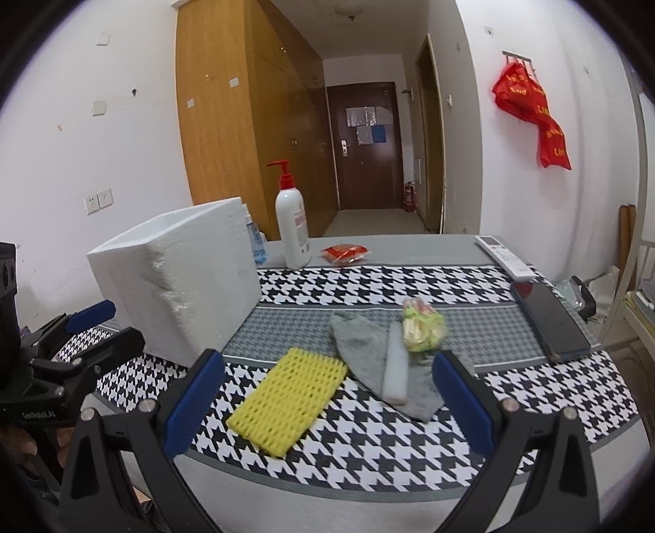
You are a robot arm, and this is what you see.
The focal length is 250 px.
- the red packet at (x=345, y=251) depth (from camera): 448 mm.
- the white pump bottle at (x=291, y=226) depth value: 425 mm.
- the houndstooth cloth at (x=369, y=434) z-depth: 175 mm.
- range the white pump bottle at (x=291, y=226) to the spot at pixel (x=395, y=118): 3655 mm.
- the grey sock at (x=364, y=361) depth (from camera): 243 mm.
